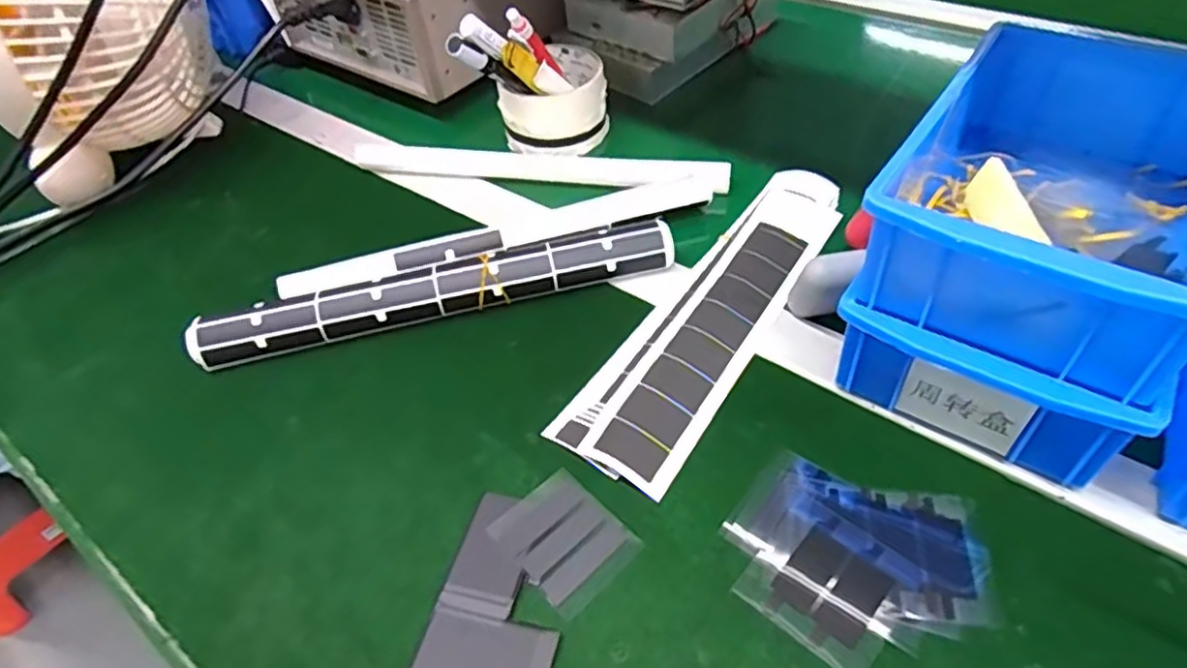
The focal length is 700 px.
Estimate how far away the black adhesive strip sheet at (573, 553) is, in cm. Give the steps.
Edges: (520, 499), (606, 585)
Real size ≈ 5.8 cm
Size in the image = √((606 - 520)² + (585 - 499)²) = 122 px
Distance = focal length · real size / size in the image = 700 · 5.8 / 122 = 33.3 cm
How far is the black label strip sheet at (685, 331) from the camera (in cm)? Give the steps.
Edges: (803, 171), (602, 473)
Real size ≈ 22.2 cm
Size in the image = √((803 - 602)² + (473 - 171)²) = 363 px
Distance = focal length · real size / size in the image = 700 · 22.2 / 363 = 42.8 cm
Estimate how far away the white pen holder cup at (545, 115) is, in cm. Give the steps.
Edges: (497, 99), (606, 99)
Real size ≈ 8.8 cm
Size in the image = 606 - 497 = 109 px
Distance = focal length · real size / size in the image = 700 · 8.8 / 109 = 56.5 cm
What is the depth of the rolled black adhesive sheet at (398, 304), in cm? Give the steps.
Edges: (186, 350), (671, 239)
Real size ≈ 30.9 cm
Size in the image = √((671 - 186)² + (350 - 239)²) = 498 px
Distance = focal length · real size / size in the image = 700 · 30.9 / 498 = 43.4 cm
